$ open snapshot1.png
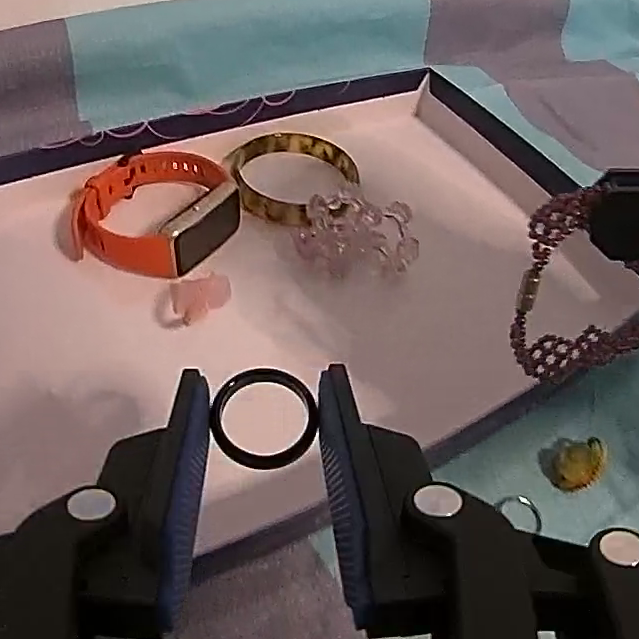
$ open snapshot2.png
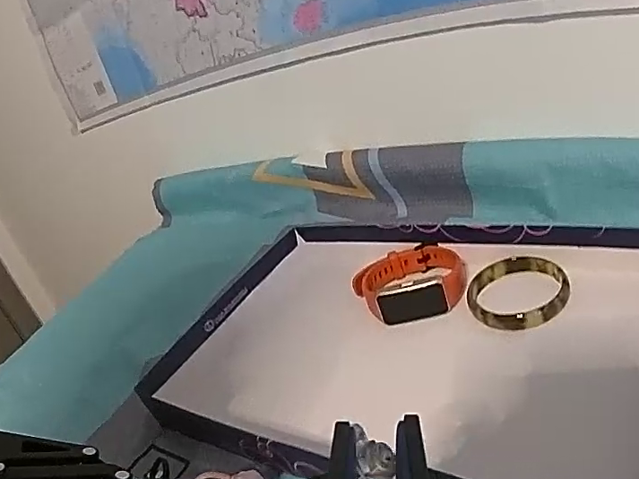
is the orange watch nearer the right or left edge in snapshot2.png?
Right
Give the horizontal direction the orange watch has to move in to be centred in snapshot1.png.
Right
